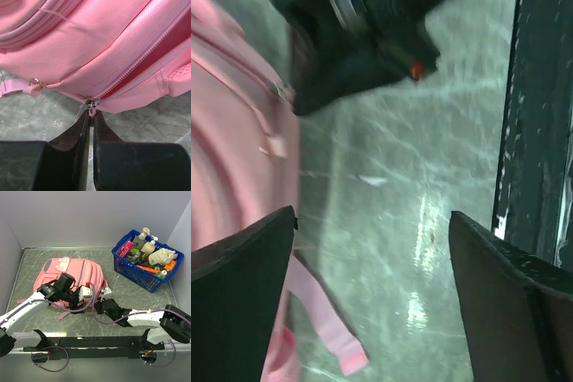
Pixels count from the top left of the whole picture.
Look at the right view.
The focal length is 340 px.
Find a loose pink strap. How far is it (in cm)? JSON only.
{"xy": [325, 325], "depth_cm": 31.3}
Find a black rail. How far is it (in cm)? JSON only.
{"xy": [558, 123], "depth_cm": 31.6}
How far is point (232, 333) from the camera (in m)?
0.091
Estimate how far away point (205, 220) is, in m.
0.170
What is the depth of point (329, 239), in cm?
30.9
